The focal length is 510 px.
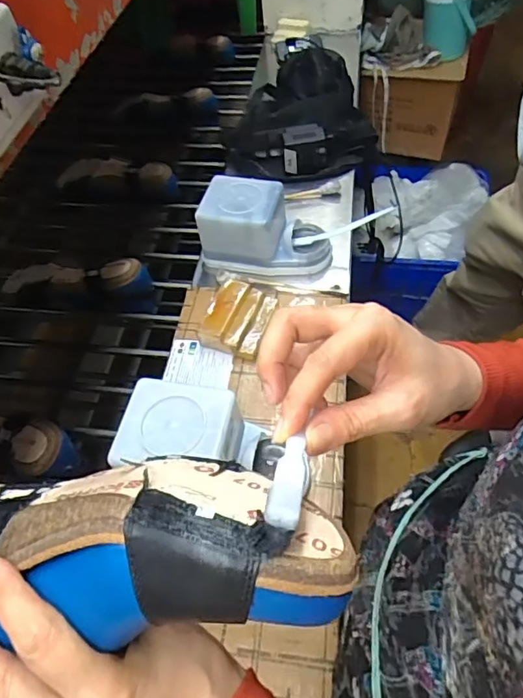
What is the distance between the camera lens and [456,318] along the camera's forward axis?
3.990 ft

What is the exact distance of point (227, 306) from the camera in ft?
2.273

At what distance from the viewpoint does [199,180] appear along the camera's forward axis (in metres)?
0.996

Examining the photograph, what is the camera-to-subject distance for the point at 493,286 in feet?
3.274

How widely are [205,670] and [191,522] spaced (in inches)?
3.78

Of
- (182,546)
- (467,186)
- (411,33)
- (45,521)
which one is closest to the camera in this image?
(182,546)

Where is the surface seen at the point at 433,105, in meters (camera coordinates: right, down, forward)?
(0.490, -0.694, 1.371)

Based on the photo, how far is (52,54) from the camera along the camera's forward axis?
403 mm

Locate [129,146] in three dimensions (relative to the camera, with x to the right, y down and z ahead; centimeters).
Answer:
(-31.0, -47.7, 115.3)

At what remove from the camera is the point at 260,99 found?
3.275ft

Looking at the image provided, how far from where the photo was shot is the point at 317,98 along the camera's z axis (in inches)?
35.61

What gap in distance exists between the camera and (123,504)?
0.743ft

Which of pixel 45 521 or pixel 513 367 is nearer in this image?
pixel 45 521

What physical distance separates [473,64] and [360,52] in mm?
987

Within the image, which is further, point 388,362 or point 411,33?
point 411,33

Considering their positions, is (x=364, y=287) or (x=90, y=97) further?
(x=364, y=287)

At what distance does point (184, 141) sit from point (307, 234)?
1.736ft

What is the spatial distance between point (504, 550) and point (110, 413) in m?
0.951

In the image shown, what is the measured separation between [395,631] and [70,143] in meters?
1.165

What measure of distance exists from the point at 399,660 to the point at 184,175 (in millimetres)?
908

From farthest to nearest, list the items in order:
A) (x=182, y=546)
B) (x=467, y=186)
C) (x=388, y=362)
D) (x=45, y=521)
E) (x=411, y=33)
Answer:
(x=467, y=186) > (x=411, y=33) > (x=388, y=362) > (x=45, y=521) > (x=182, y=546)

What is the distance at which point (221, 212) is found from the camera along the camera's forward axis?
707 millimetres

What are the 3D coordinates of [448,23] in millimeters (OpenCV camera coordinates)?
(495, -858, 1241)
